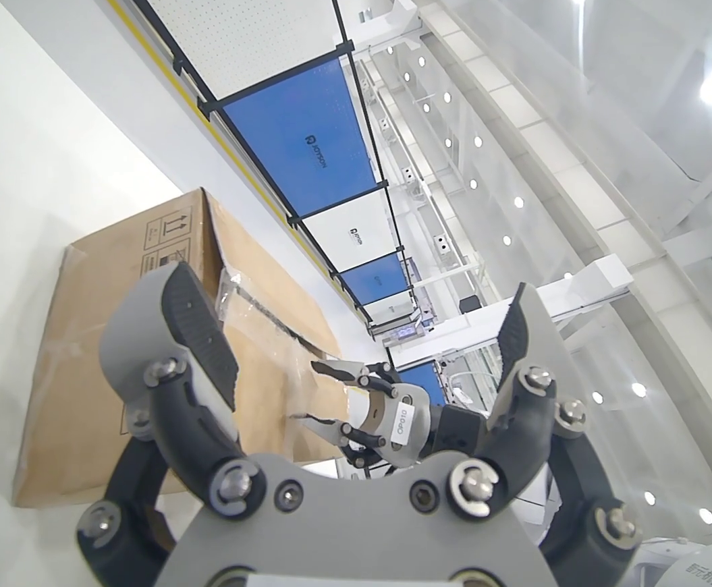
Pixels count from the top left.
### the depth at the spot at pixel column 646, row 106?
I'd say 3.701 meters.

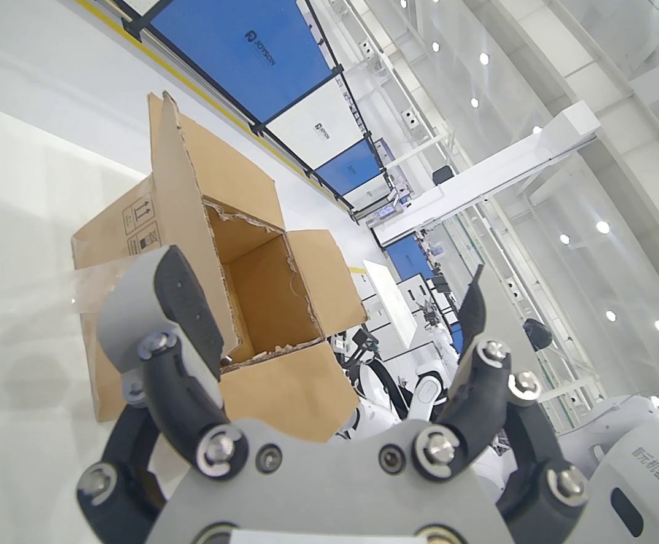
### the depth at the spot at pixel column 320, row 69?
I'd say 2.706 meters.

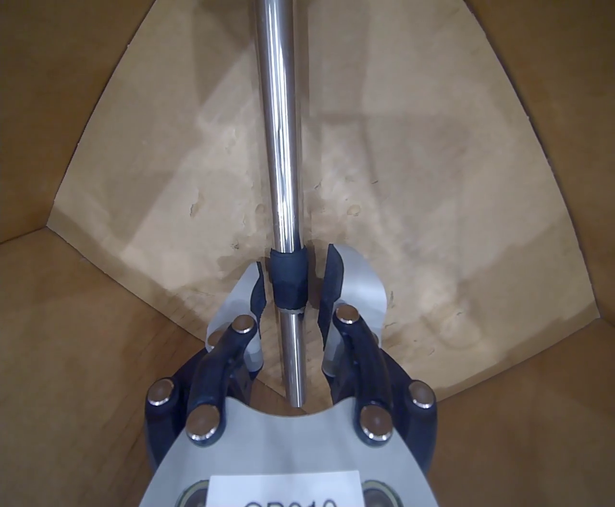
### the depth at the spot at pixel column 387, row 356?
I'd say 0.082 meters.

